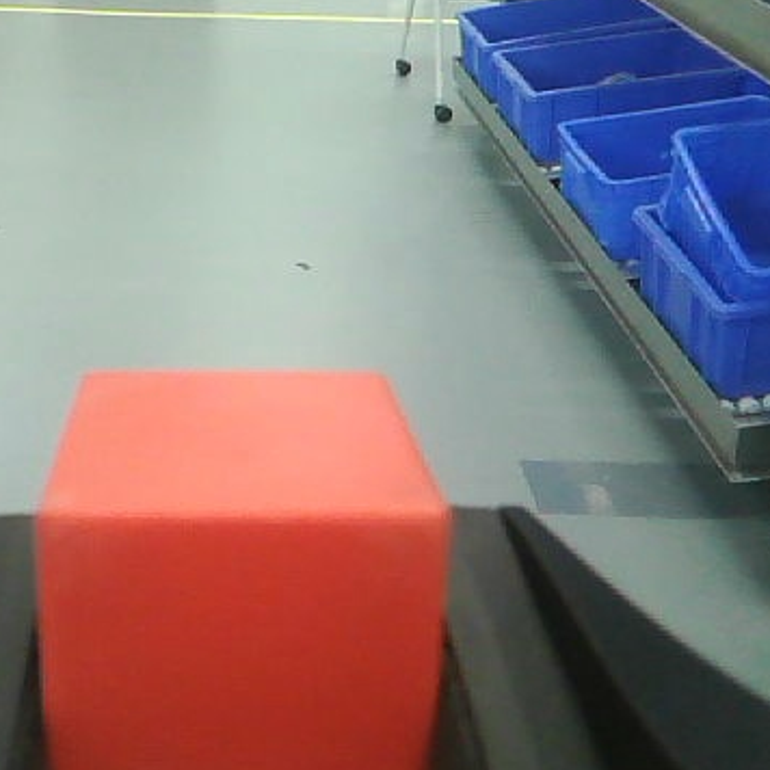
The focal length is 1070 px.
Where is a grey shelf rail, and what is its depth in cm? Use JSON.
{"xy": [766, 446], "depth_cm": 149.2}
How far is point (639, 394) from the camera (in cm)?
187.5
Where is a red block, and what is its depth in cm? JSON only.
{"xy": [243, 524], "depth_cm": 8.4}
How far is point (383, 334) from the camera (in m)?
2.04
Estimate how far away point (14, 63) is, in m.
3.45
